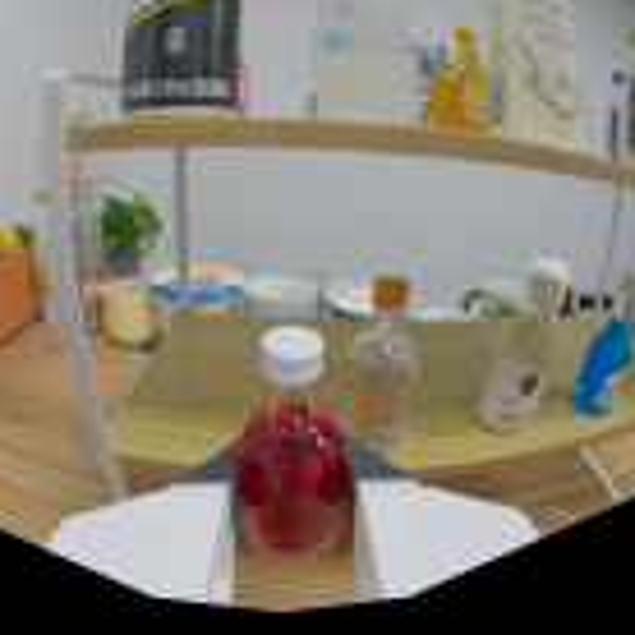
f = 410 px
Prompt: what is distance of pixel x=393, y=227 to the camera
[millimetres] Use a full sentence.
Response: The z-distance from the camera to pixel x=393, y=227 is 1995 millimetres.

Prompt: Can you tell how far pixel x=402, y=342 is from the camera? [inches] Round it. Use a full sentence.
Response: The distance from the camera to pixel x=402, y=342 is 8 inches.

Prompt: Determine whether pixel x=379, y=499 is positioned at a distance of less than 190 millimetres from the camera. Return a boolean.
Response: true

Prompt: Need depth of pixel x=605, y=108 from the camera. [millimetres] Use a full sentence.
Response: Pixel x=605, y=108 appears at a camera distance of 1750 millimetres.

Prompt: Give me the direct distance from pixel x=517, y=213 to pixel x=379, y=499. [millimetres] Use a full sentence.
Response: Pixel x=379, y=499 lies at a distance from pixel x=517, y=213 of about 2289 millimetres.

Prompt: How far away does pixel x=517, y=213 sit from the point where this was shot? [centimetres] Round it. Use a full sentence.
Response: In this image, the depth of pixel x=517, y=213 is roughly 200 centimetres.

